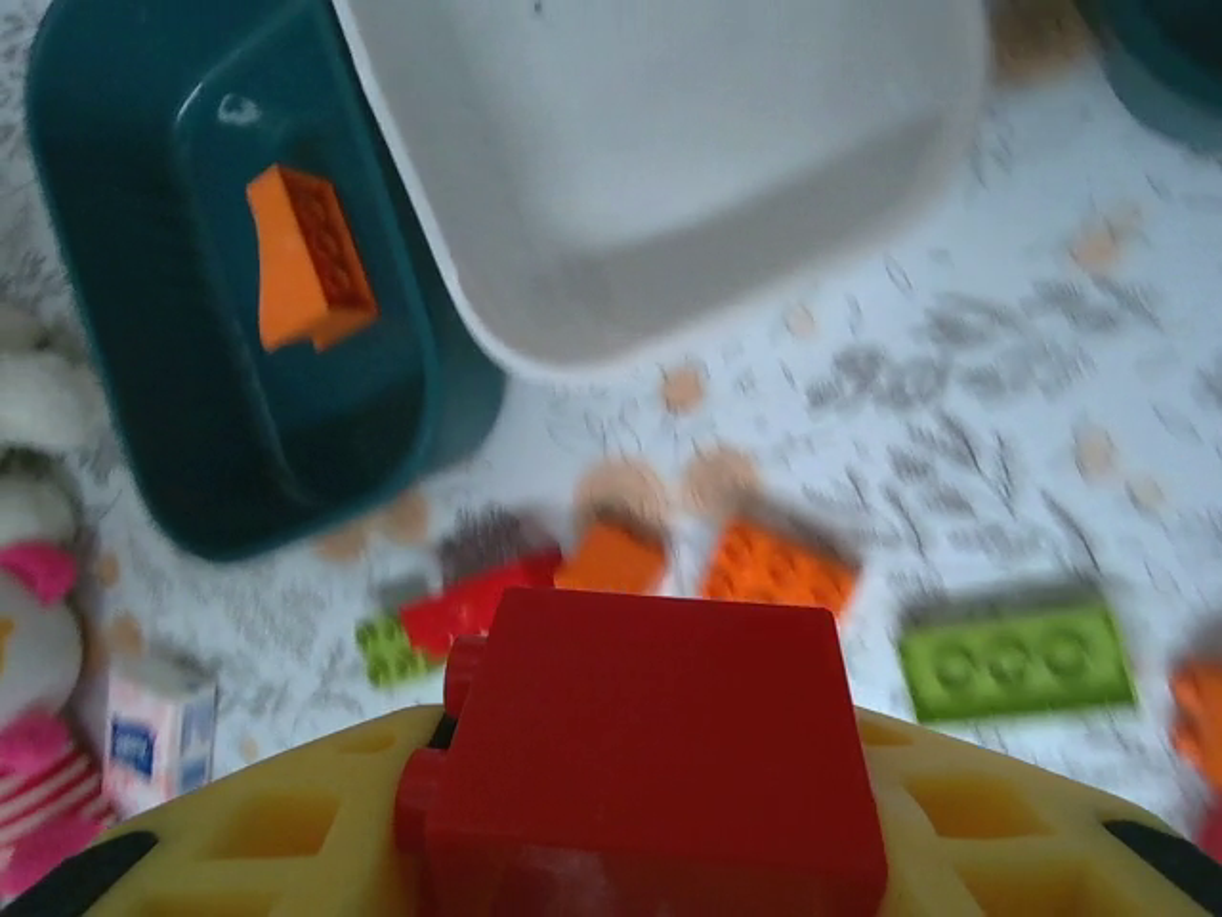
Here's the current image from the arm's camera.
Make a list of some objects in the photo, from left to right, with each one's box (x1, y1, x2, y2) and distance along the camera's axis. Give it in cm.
- plush toy: [0, 304, 113, 904], 40.4 cm
- dark teal plastic bin: [27, 0, 504, 560], 34.4 cm
- small white box: [103, 655, 216, 818], 37.3 cm
- orange toy brick: [246, 166, 378, 352], 29.8 cm
- white plastic bin: [334, 0, 989, 380], 28.1 cm
- green toy brick: [355, 615, 439, 688], 31.9 cm
- orange toy brick: [554, 522, 666, 594], 27.4 cm
- orange toy brick: [701, 520, 857, 619], 25.4 cm
- green toy brick: [899, 600, 1136, 722], 22.6 cm

